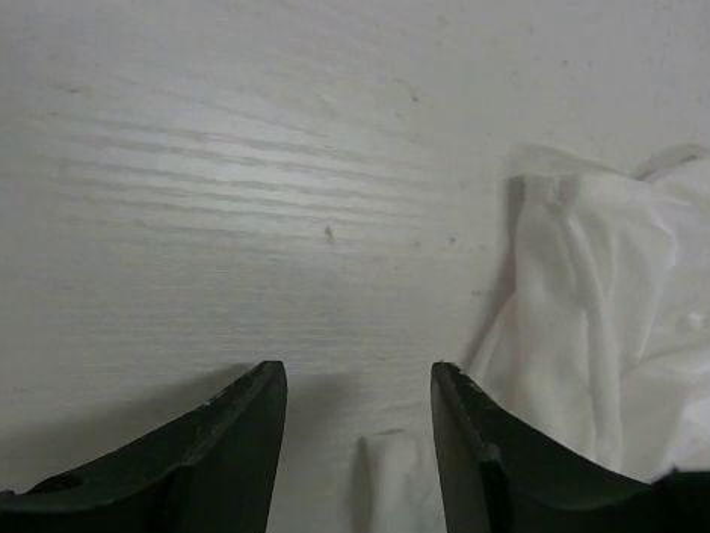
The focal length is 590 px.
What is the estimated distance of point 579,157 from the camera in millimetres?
218

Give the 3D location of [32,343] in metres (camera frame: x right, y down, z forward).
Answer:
(-0.069, 0.017, 0.127)

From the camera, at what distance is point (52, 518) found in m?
0.046

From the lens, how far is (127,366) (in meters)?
0.137

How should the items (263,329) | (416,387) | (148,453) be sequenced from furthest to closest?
(416,387) > (263,329) > (148,453)

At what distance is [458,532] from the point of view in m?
0.105

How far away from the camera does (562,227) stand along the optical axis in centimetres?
18.8

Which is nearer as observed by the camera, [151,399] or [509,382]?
[151,399]

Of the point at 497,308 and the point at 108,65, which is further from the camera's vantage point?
the point at 497,308

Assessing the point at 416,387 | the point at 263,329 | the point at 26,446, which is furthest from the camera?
the point at 416,387

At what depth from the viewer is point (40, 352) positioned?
0.128 m

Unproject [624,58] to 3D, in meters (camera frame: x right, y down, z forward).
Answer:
(0.106, -0.081, 0.232)

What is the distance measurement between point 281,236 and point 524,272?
0.084 metres

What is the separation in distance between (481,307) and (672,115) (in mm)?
134

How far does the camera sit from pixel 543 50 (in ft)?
0.682

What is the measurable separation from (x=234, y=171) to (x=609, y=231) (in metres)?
0.120

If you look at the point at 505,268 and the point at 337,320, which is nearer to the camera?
the point at 337,320

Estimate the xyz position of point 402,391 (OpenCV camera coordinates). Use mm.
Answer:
(15, 38, 177)

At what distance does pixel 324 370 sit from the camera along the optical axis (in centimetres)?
16.3

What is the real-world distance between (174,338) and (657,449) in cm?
15.4

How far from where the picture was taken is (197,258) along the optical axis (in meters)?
0.145

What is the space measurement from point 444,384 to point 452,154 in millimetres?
87
